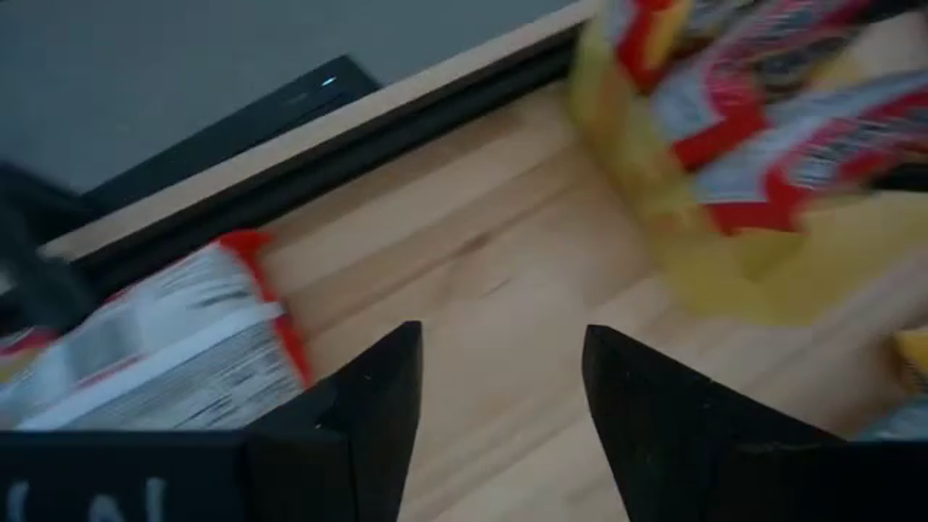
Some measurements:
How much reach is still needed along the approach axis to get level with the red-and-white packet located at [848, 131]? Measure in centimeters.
about 9.9 centimeters
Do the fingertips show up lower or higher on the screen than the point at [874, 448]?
higher
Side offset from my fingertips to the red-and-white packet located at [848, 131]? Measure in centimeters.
14.4 centimeters to the right
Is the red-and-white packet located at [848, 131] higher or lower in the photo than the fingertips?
higher
